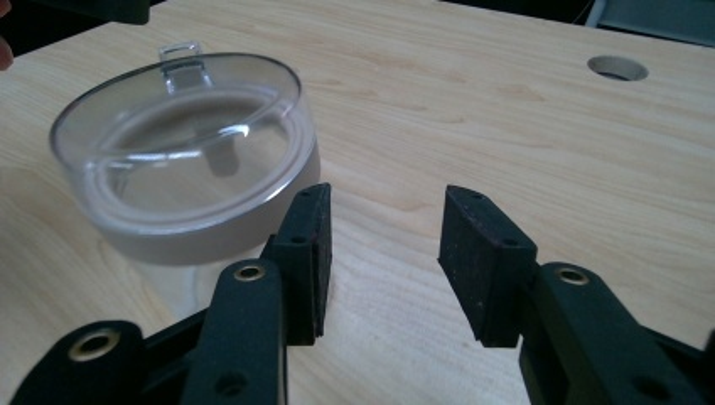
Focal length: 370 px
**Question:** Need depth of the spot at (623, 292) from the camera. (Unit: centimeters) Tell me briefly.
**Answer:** In camera coordinates, the spot at (623, 292) has a depth of 18.0 cm.

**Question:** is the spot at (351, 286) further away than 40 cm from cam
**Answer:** No.

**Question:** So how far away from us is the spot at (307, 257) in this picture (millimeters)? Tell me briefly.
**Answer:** The range from the camera to the spot at (307, 257) is 71 mm.

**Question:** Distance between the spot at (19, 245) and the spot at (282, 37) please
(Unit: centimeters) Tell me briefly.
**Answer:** The distance from the spot at (19, 245) to the spot at (282, 37) is 30.4 cm.

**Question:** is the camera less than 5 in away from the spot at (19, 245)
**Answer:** No.

